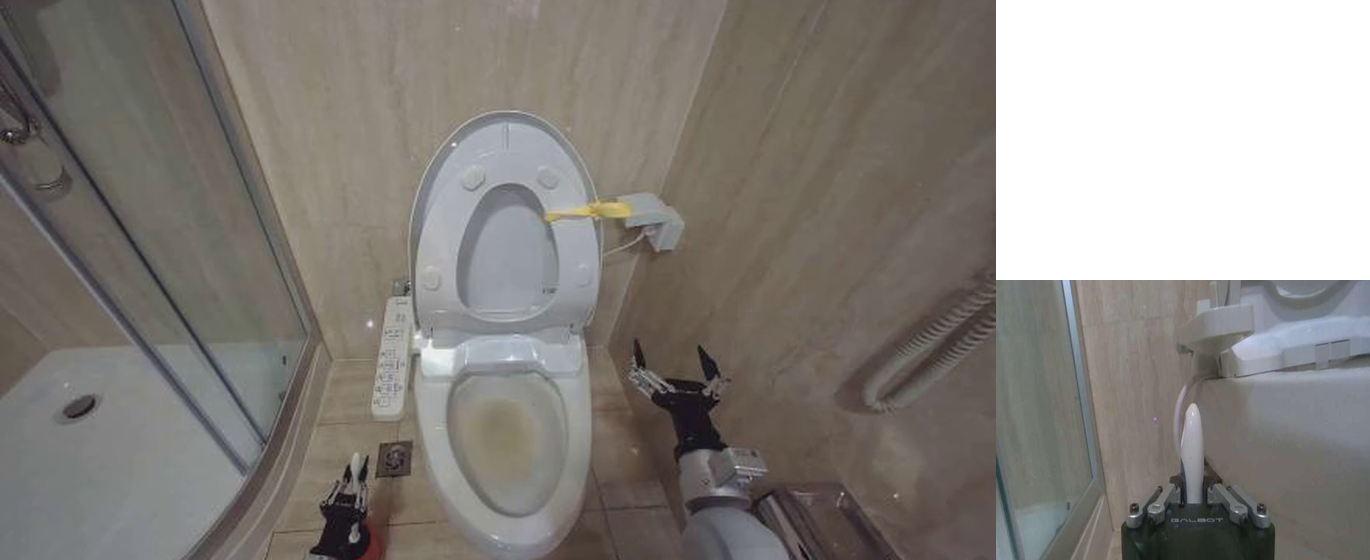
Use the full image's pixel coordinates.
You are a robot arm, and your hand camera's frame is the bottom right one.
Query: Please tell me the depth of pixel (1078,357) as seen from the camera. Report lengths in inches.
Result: 24.6
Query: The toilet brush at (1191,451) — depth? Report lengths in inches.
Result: 6.9
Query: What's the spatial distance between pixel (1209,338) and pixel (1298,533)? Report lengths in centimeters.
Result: 21.2
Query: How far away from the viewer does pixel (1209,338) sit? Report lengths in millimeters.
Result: 227
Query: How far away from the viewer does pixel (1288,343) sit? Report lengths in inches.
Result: 14.7
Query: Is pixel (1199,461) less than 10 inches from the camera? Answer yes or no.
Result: Yes
